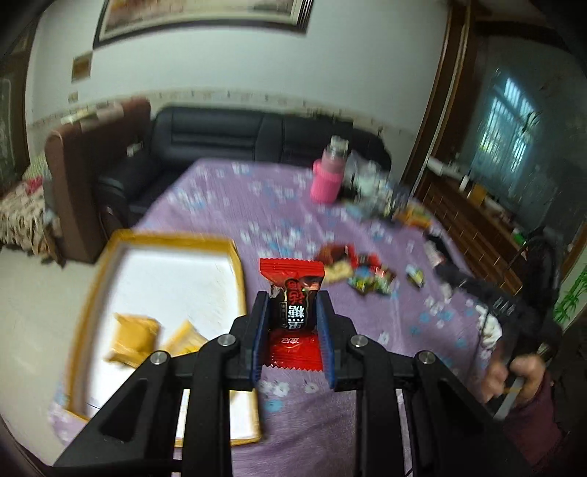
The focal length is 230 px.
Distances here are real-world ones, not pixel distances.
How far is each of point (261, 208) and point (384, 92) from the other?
1.651 metres

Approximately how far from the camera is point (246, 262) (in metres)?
0.403

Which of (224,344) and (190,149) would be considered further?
(190,149)

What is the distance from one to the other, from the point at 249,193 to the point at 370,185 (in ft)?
1.238

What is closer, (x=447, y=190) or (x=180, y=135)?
(x=447, y=190)

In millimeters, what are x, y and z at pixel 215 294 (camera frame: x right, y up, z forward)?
(-117, -81, 330)

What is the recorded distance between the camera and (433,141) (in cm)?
138.3

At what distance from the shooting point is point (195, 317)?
288mm

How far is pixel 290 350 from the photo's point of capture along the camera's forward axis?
0.320ft

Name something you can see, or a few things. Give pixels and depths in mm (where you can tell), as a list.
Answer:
- pink-sleeved bottle (328, 176): 571 mm
- purple flowered tablecloth (367, 330)
- yellow box (240, 279): 319 mm
- black sofa (228, 136): 1351 mm
- brown armchair (88, 176)

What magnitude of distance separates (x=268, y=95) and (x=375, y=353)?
176.6cm

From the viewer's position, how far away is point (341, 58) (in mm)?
1251

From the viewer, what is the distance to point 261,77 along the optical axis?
1320mm

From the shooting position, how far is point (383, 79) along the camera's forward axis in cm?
135.6

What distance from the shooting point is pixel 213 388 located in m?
0.050

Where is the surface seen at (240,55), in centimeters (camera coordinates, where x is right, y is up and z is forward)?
(-36.8, 134.8, 118.6)

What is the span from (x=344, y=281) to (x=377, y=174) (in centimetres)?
120.4

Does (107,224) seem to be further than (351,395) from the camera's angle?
Yes
